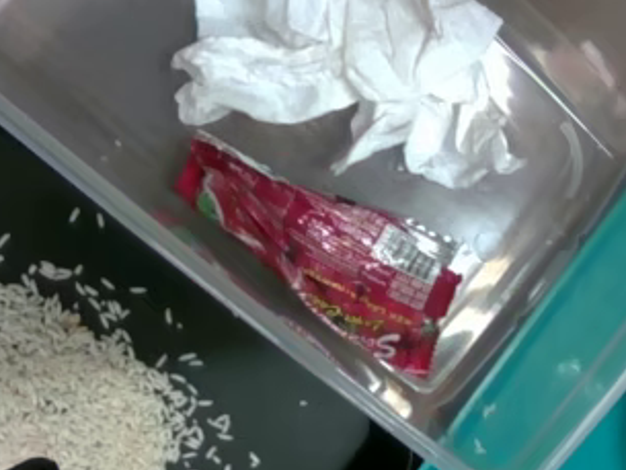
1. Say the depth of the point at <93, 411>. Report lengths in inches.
Around 12.1 inches.
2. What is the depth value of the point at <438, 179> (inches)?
Around 12.2 inches.
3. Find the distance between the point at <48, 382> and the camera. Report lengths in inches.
Around 12.0 inches.
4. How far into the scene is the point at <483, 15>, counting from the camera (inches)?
Around 10.5 inches.
